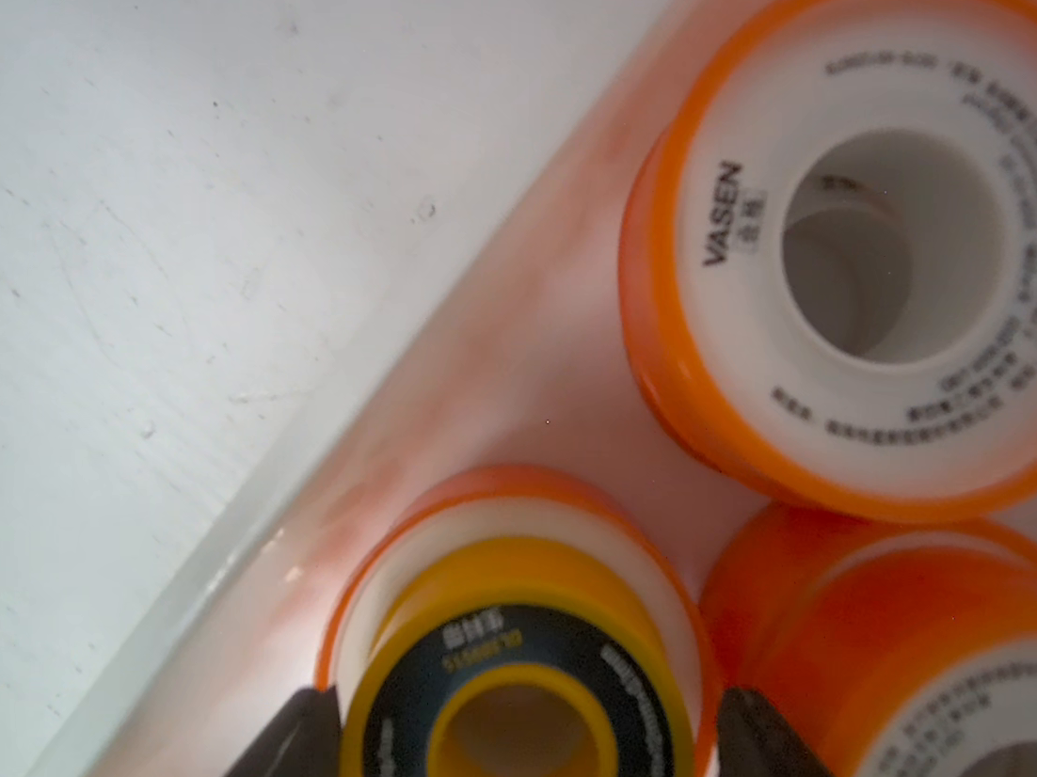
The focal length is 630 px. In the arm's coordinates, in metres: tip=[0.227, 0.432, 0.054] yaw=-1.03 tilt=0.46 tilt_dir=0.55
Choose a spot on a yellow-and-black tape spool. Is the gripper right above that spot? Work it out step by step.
Yellow-and-black tape spool: pixel (518, 636)
Where the gripper would land: (519, 617)
Gap right in the image ≈ 0.000 m
Gap up in the image ≈ 0.019 m (as if seen from straight overhead; perspective puts the point's pixel below the landing spot)
Image right, in the arm's axes = (cos(yaw), sin(yaw)) = (cos(-1.03), sin(-1.03)) = (0.515, -0.857)
Image up, in the arm's axes = (-sin(yaw), cos(yaw)) = (0.857, 0.515)
Move = gap right × image right + gap up × image up = 0.000 × (0.515, -0.857) + 0.019 × (0.857, 0.515) = (0.016, 0.010) m
New position = tip + move = (0.227, 0.432) + (0.016, 0.010) = (0.243, 0.442) m
Distance to move = √(0.016² + 0.010²) = 0.019 m
Lined up (within 0.02 m)? 0.019 < 0.02, so yes
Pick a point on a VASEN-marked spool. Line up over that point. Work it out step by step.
VASEN-marked spool: pixel (732, 214)
Where the gripper would land: (519, 617)
Gap right in the image ≈ 0.028 m
Gap up in the image ≈ 0.070 m
Image right, in the arm's axes = (cos(yaw), sin(yaw)) = (cos(-1.03), sin(-1.03)) = (0.515, -0.857)
Image up, in the arm's axes = (-sin(yaw), cos(yaw)) = (0.857, 0.515)
Move = gap right × image right + gap up × image up = 0.028 × (0.515, -0.857) + 0.070 × (0.857, 0.515) = (0.074, 0.012) m
New position = tip + move = (0.227, 0.432) + (0.074, 0.012) = (0.301, 0.444) m
Distance to move = √(0.074² + 0.012²) = 0.075 m
Lined up already (within 0.02 m)? 0.075 ≥ 0.02, so no
